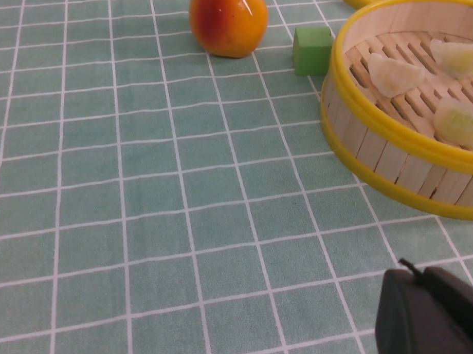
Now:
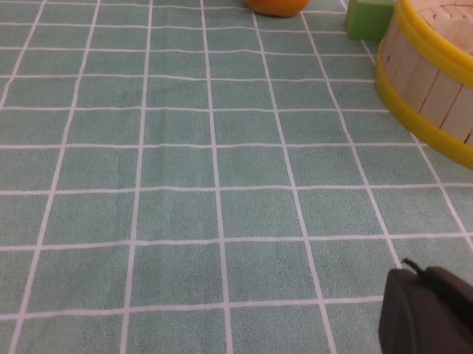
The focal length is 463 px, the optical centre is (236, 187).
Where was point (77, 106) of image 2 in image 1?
[62, 185]
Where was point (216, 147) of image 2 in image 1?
[188, 211]
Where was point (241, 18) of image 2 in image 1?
[198, 64]
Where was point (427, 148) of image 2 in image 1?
[367, 187]
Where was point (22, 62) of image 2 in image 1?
[6, 143]
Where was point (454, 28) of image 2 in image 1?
[384, 69]
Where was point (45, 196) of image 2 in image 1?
[50, 281]
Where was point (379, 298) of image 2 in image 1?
[331, 338]
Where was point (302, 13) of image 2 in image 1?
[254, 52]
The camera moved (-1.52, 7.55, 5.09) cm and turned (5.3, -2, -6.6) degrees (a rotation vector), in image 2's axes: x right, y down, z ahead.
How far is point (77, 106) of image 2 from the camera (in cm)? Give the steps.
In image 1: (62, 185)
Lens distortion: small
Corrected for the turn = (62, 185) rotated by (-5.3, 2, 6.6) degrees = (79, 209)
Disparity in y = 209 - 106 = 103 px
Pixels from centre = 209 - 187 = 22 px
Depth = (focal length × move down - pixels from centre × move ahead) / disparity = (463 × 7.55 - 22 × 5.09) / 103 = (3495.65 - 111.98) / 103 = 3383.67 / 103 = 32.9 cm
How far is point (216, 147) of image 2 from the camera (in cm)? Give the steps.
In image 1: (188, 211)
Lens distortion: small
Corrected for the turn = (188, 211) rotated by (-5.3, 2, 6.6) degrees = (199, 249)
Disparity in y = 249 - 147 = 102 px
Pixels from centre = 249 - 187 = 62 px
Depth = (focal length × move down - pixels from centre × move ahead) / disparity = (463 × 7.55 - 62 × 5.09) / 102 = (3495.65 - 315.58) / 102 = 3180.07 / 102 = 31.2 cm
